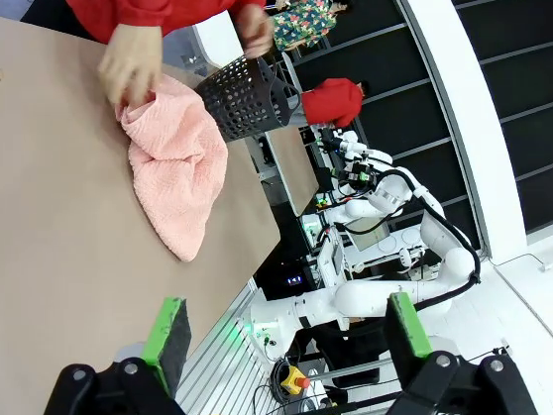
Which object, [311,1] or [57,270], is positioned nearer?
[57,270]

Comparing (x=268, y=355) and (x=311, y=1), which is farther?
(x=311, y=1)

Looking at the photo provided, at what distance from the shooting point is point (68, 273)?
1.291 ft

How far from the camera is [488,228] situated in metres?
4.204

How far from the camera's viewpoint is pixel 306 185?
247.5cm

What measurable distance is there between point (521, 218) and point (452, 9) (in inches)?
114.23

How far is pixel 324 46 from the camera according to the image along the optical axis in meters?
4.437

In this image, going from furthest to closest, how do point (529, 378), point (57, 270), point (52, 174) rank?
point (529, 378), point (52, 174), point (57, 270)

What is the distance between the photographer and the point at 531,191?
4.012m

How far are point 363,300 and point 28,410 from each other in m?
0.882

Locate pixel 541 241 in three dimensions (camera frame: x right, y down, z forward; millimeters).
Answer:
(3713, 487, 4070)

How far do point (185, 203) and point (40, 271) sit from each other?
0.993ft

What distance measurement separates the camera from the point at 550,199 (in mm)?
3963

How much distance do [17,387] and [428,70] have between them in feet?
16.142

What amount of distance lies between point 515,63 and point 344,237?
328.9 cm

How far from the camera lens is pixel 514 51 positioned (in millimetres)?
3601

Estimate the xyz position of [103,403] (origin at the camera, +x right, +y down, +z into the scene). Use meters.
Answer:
(-0.056, 0.062, 0.093)

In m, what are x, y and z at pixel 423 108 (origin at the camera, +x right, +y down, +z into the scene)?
(1.933, -1.307, 4.345)

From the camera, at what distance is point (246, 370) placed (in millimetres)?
996

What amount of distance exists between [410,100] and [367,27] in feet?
3.761

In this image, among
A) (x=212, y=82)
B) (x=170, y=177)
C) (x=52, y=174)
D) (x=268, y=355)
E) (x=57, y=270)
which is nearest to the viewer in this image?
(x=57, y=270)

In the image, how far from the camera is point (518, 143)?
3907mm

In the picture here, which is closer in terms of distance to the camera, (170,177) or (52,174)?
(52,174)
